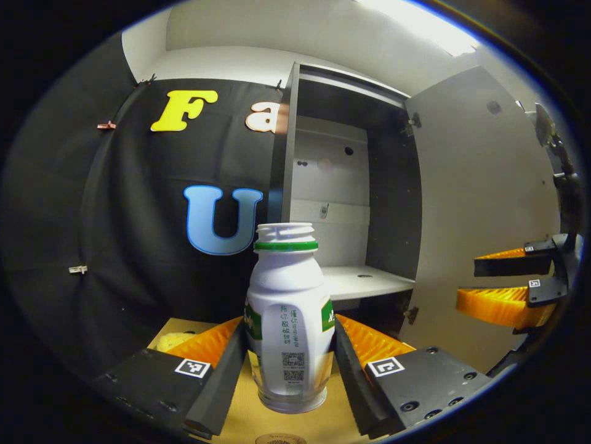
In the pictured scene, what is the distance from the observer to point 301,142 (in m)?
0.657

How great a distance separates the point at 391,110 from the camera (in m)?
0.473

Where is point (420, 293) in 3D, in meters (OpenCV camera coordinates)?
(0.317, 0.203, 0.395)

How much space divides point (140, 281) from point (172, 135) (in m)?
0.735

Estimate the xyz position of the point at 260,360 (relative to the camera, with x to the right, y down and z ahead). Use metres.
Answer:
(-0.021, 0.099, 0.094)

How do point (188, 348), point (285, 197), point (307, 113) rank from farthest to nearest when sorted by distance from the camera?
point (307, 113) → point (285, 197) → point (188, 348)

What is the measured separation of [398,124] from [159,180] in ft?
3.011

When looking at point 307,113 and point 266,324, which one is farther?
point 307,113

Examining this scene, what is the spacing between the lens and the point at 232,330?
4.44 inches

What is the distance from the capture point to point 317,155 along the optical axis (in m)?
0.668

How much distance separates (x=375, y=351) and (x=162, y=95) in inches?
48.12

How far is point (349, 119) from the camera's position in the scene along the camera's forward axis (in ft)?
2.084

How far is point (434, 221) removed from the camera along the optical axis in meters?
0.384

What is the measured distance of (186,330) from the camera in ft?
1.920

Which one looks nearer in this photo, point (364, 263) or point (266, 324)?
point (266, 324)

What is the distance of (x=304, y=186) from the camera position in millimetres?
652

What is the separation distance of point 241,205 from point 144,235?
0.436 m
